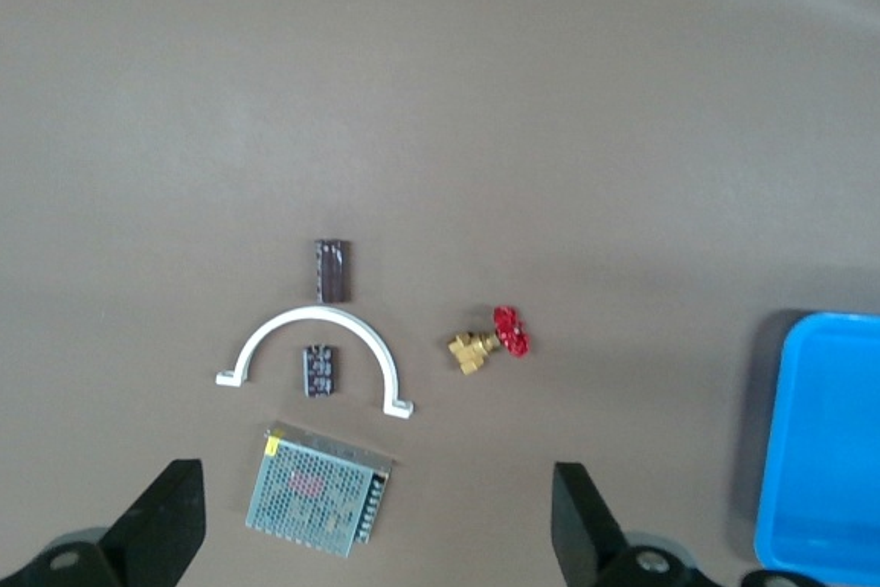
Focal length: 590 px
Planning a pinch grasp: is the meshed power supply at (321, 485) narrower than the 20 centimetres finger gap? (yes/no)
yes
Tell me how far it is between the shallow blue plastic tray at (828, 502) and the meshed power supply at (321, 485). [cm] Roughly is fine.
51 centimetres
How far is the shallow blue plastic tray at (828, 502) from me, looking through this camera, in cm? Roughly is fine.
59 centimetres
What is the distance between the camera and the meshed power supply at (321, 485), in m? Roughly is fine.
0.59 metres
